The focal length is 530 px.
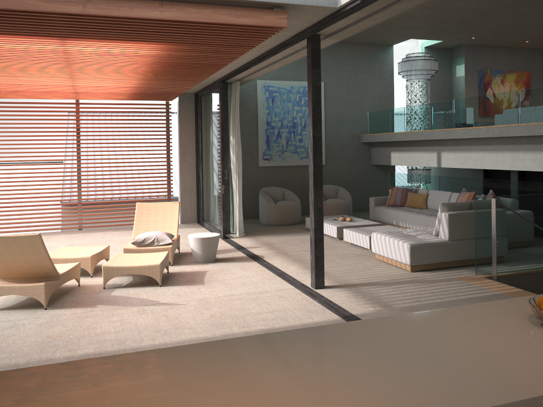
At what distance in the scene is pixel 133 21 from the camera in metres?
4.54

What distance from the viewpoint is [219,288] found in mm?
6412

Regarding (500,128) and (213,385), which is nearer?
(213,385)

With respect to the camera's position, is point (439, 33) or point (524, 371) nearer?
point (524, 371)

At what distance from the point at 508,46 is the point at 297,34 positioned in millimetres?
10339

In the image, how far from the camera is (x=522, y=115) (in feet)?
28.0

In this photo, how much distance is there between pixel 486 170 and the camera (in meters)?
12.0

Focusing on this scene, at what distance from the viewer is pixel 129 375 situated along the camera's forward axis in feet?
5.84

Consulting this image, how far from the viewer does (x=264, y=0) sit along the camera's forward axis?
15.0 feet

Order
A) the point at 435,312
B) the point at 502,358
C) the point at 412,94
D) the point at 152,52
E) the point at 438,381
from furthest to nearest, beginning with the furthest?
1. the point at 412,94
2. the point at 152,52
3. the point at 435,312
4. the point at 502,358
5. the point at 438,381

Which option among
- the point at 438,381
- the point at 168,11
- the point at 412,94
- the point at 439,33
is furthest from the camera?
the point at 412,94

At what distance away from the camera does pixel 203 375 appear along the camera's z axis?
1764mm

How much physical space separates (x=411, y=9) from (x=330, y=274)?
5.88m

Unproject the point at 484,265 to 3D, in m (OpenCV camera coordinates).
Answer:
(2.70, 0.78, 6.74)

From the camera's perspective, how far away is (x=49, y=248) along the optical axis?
937cm

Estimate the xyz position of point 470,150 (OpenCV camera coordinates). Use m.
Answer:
(3.77, -1.00, 9.92)

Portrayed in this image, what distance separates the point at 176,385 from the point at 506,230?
240 inches

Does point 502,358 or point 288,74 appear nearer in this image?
point 502,358

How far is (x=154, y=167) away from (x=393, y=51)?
25.7 feet

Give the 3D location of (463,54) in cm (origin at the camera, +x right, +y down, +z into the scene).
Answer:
(507, -395, 1361)

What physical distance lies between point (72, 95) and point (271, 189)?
15.0 feet

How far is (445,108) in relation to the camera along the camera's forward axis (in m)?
10.4

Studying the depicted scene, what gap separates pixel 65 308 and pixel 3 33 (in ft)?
9.41
